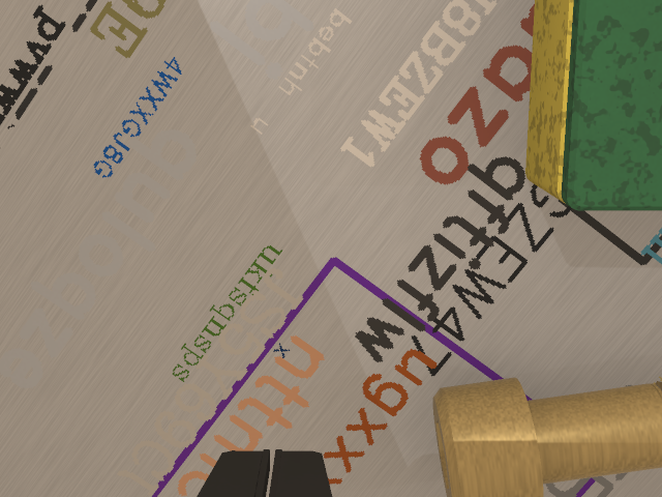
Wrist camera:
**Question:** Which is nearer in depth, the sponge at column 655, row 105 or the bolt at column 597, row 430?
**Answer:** The sponge

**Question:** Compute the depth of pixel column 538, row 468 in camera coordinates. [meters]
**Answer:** 0.180 m

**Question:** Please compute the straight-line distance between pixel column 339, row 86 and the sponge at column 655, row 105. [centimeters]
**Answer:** 7.0 cm

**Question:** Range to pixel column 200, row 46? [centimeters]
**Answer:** 19.0 cm

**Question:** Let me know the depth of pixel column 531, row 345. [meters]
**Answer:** 0.207 m

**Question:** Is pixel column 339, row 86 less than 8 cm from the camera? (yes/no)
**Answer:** No

